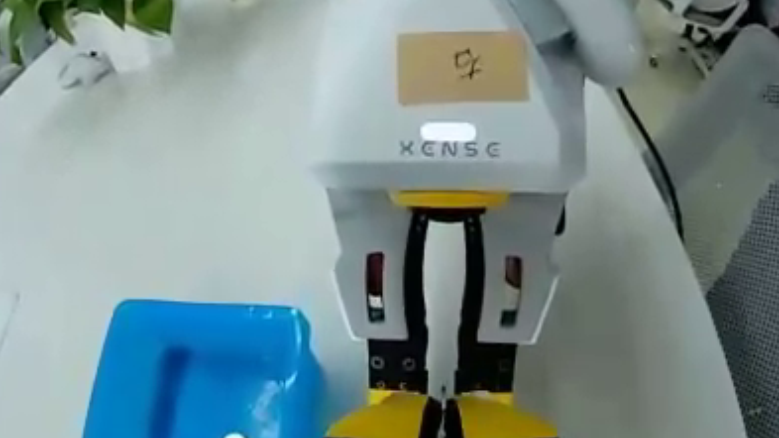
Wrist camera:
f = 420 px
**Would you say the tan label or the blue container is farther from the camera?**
the blue container

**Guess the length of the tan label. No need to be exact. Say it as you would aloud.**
twenty-five millimetres

